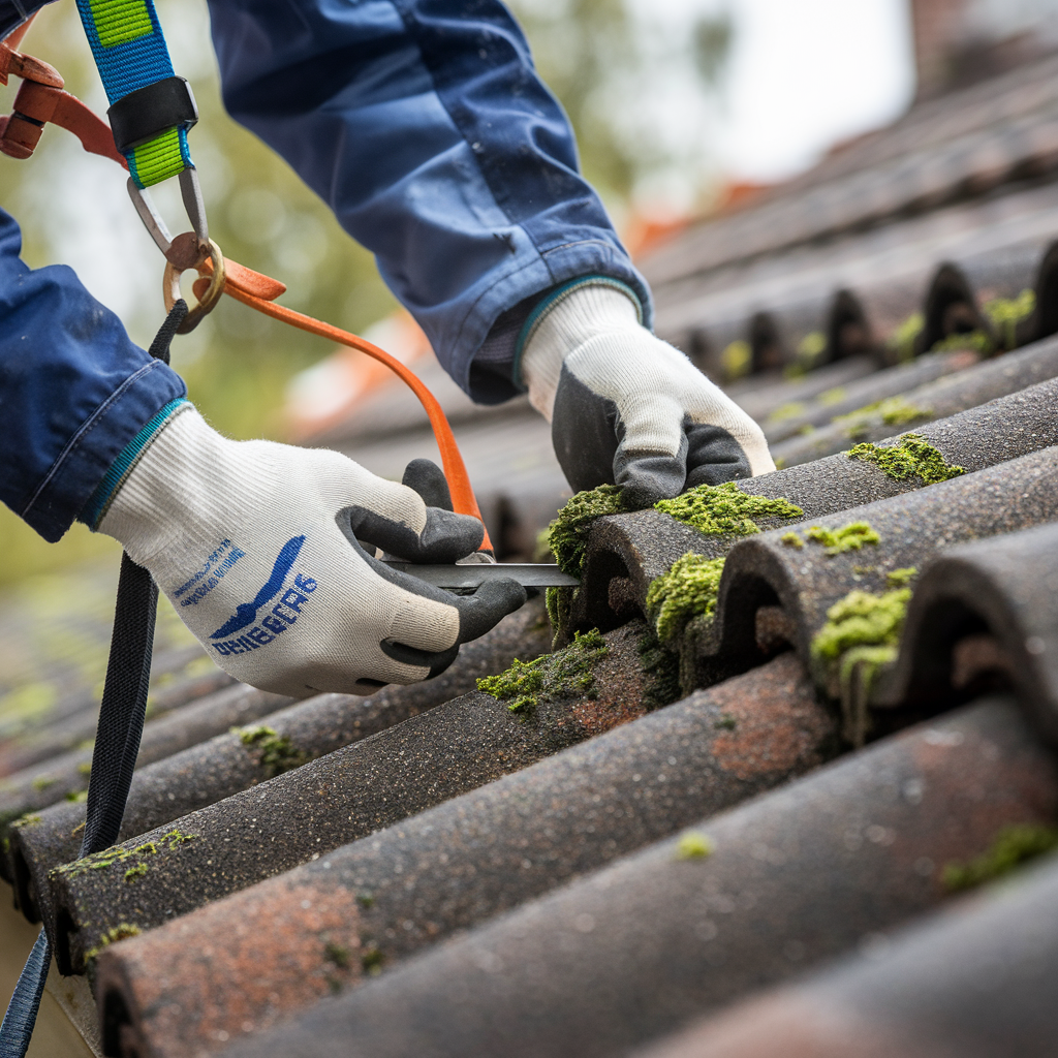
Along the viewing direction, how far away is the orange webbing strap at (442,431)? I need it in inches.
Approximately 32.5 in.
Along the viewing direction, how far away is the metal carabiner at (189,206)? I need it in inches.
Approximately 30.5 in.
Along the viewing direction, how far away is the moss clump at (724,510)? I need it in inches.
Approximately 27.2 in.
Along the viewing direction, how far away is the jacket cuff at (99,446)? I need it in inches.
Approximately 27.2 in.
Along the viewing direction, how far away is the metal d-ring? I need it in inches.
Approximately 30.6 in.
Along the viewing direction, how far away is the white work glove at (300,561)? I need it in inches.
Approximately 27.9 in.
